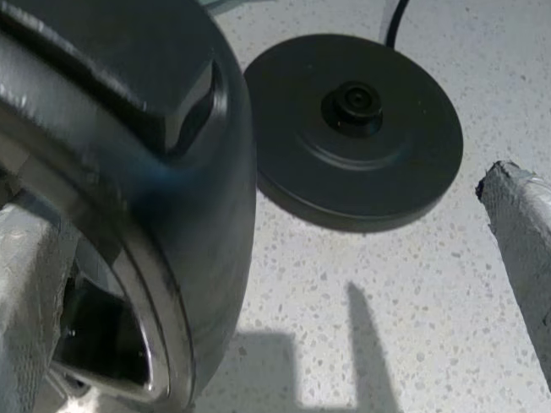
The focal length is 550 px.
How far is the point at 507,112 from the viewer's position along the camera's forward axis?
381mm

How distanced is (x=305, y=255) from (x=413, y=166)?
8.3 centimetres

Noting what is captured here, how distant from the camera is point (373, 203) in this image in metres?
0.306

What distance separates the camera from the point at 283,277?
0.293 meters

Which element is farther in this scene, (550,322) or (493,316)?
(493,316)

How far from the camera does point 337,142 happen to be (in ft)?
1.042

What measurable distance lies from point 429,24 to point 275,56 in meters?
0.135

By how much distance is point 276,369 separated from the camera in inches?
10.57

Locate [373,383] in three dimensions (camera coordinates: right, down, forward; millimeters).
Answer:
(48, 87, 274)

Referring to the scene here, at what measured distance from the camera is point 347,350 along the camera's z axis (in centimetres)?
28.0

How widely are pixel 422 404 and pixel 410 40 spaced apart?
0.251 meters

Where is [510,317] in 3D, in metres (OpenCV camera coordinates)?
(0.126, 0.060, 0.305)

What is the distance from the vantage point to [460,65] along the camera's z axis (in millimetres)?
396

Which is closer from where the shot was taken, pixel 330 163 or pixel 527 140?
pixel 330 163

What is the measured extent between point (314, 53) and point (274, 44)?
0.088ft

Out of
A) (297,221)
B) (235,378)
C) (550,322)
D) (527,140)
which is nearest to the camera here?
(550,322)

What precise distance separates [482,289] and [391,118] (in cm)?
11.1

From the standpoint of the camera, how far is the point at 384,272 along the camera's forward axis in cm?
30.5

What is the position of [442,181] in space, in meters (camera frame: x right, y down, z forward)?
(0.095, -0.015, 0.323)

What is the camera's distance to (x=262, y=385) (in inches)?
10.38

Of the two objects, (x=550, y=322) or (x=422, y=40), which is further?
(x=422, y=40)

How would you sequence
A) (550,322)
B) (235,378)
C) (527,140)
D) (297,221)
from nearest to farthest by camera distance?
(550,322)
(235,378)
(297,221)
(527,140)

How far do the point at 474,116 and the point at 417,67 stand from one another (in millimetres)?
51
